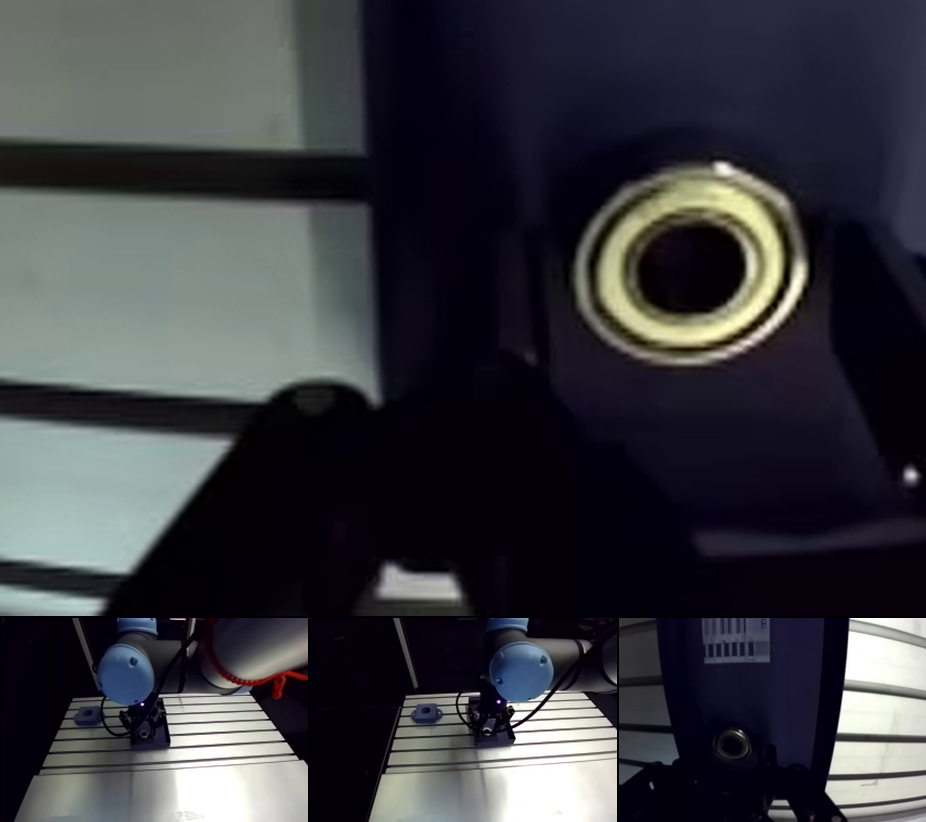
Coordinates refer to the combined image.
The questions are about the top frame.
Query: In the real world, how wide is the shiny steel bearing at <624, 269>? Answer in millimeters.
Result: 33 mm wide.
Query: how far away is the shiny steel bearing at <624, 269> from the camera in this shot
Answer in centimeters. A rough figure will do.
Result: Roughly 17 cm from the viewpoint.
